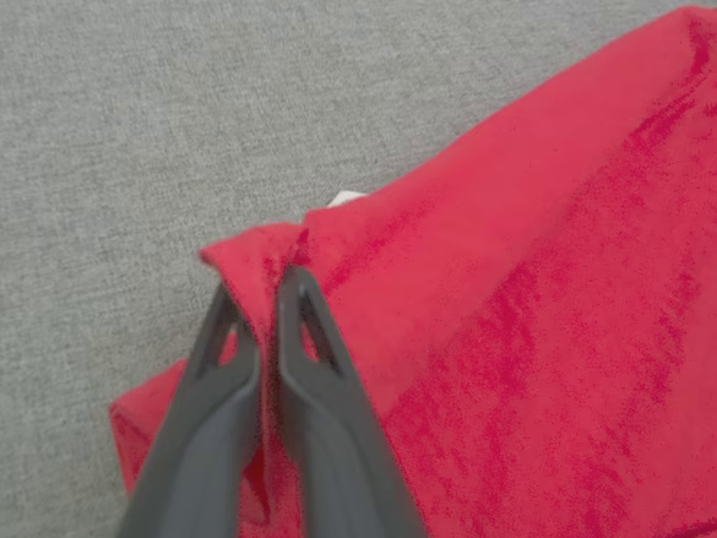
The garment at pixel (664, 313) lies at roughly 182 millimetres from the camera.
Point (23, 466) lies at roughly 125 millimetres from the camera.
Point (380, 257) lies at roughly 142 millimetres from the camera.
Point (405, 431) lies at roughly 147 millimetres from the camera.
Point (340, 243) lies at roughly 136 millimetres from the camera.
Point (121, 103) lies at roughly 174 millimetres from the camera.
